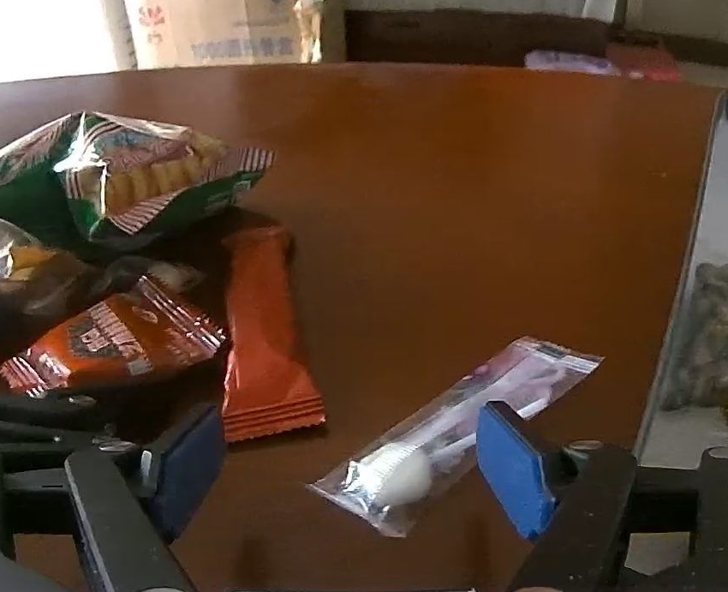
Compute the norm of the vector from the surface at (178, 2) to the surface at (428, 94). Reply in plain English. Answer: Approximately 121.2 cm.
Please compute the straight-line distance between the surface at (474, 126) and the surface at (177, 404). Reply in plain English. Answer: approx 25.0 cm
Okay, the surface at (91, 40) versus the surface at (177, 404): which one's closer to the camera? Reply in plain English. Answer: The nearer one is the surface at (177, 404).
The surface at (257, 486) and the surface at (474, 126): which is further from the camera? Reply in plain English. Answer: The surface at (474, 126) lies farther out.
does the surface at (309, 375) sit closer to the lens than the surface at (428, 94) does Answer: Yes
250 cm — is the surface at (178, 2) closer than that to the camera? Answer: Yes
